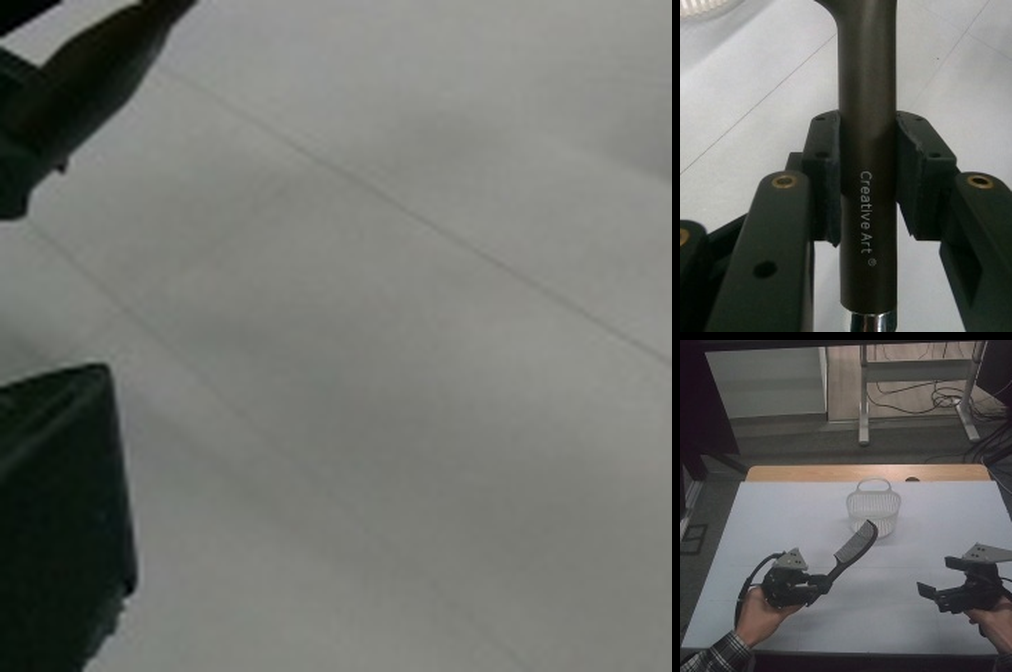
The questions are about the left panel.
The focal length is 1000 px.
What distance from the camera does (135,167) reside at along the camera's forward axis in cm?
44.2

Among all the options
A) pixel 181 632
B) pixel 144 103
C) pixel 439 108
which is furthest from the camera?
pixel 144 103

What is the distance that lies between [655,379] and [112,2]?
1.291 feet

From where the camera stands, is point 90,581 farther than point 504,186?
No

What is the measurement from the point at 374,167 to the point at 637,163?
10.2 cm

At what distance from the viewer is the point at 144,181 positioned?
17.04 inches

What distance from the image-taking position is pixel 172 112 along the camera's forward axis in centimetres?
46.2

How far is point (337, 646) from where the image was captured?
0.260 m

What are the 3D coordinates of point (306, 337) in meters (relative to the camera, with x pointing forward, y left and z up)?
(0.338, 0.008, -0.001)

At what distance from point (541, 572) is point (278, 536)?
0.078m

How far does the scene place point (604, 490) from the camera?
0.848 ft

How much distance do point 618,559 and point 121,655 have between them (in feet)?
0.446

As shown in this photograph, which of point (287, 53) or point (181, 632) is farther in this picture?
point (287, 53)

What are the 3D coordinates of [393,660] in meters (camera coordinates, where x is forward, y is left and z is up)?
(0.251, -0.015, -0.081)

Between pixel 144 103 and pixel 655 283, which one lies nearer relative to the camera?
pixel 655 283

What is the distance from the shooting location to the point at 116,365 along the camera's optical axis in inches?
14.27

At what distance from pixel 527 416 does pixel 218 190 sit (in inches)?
7.08

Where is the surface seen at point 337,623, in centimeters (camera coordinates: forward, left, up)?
(26.4, -0.2, -7.5)

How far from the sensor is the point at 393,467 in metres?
0.291

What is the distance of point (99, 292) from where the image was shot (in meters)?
0.395

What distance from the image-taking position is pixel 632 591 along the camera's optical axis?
0.237m

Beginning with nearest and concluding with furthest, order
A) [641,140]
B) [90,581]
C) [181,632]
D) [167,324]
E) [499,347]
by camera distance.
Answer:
[90,581] → [181,632] → [499,347] → [641,140] → [167,324]

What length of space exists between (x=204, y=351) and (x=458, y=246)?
0.092 metres
